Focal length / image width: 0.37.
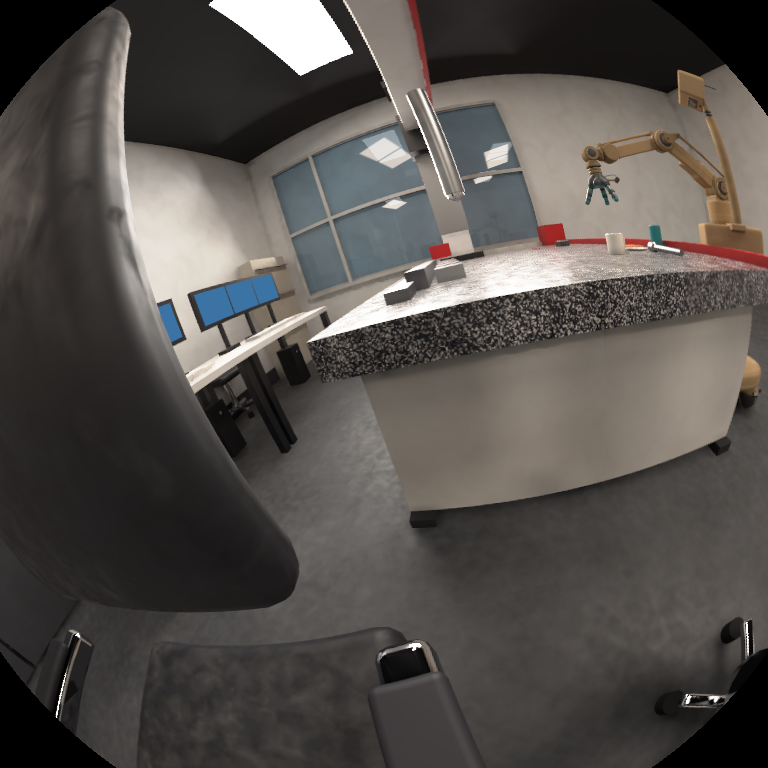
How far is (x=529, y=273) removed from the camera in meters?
0.77

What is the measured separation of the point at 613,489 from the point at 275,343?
359.8 centimetres

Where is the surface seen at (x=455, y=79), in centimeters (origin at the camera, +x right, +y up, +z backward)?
(96.4, 410.6, -210.2)

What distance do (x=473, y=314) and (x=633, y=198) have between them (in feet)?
14.82

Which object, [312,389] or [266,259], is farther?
[266,259]

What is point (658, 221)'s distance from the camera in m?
2.25

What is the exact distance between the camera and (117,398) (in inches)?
3.29

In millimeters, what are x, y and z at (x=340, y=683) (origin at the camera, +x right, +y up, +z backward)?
(-55, -379, -208)

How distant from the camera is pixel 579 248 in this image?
1.39 meters

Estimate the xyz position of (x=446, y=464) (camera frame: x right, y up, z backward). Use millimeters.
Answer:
(207, -266, -892)

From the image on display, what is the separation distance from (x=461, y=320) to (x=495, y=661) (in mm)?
911

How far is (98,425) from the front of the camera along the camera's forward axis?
0.08 m

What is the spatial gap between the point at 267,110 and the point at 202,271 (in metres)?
2.19

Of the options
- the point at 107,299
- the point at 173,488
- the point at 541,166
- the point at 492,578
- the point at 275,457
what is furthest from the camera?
the point at 541,166

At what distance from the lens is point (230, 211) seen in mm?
2929

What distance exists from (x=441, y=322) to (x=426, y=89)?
208.0cm

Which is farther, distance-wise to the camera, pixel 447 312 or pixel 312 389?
pixel 312 389

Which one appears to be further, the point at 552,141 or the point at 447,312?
the point at 552,141

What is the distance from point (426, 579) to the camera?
784mm

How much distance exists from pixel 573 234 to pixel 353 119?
340.4cm

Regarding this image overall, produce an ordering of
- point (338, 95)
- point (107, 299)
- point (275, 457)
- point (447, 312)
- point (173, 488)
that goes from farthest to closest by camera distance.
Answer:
point (338, 95) > point (275, 457) > point (447, 312) > point (173, 488) > point (107, 299)

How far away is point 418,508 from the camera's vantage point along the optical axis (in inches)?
40.15

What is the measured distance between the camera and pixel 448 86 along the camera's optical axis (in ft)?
7.21
